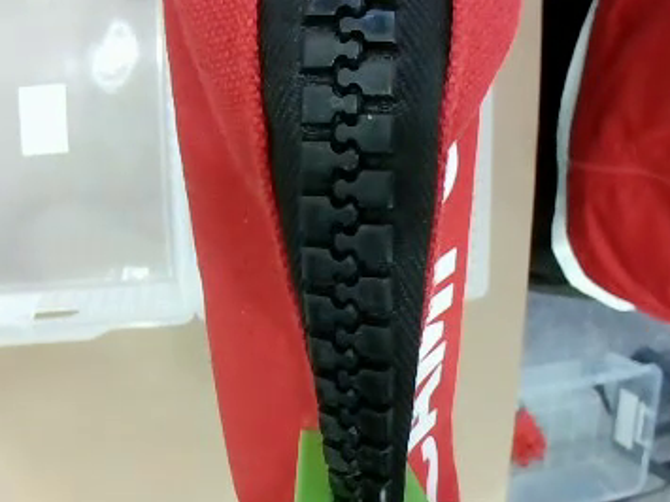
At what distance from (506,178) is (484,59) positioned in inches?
18.85

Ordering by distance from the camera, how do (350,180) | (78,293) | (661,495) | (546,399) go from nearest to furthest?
(350,180)
(78,293)
(546,399)
(661,495)

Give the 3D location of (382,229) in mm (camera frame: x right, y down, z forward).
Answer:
(6, -3, 89)

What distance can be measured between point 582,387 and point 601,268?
1.139m

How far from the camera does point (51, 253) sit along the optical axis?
49.1 cm

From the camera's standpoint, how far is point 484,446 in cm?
61.1

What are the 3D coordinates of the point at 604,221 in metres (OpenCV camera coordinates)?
(0.235, -0.027, 0.566)

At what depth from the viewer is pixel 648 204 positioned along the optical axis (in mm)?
507

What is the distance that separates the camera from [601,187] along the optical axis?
562 millimetres

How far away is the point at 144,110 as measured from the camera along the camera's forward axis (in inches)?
19.13

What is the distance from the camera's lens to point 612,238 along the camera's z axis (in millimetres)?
564

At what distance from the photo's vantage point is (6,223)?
0.478m

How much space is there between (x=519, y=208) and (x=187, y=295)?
0.949ft

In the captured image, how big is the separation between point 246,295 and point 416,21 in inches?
2.85

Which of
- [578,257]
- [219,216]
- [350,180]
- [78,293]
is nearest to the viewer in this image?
[350,180]

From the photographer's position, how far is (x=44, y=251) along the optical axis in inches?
19.25

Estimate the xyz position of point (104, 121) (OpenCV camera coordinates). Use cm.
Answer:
(-16.9, -9.6, 48.0)

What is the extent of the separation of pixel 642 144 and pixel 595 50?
0.401ft

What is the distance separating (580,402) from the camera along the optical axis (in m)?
1.634

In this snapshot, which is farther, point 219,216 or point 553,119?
point 553,119

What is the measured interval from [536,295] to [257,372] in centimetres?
150.3

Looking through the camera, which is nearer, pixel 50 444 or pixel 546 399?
pixel 50 444

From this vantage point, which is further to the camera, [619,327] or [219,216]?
[619,327]
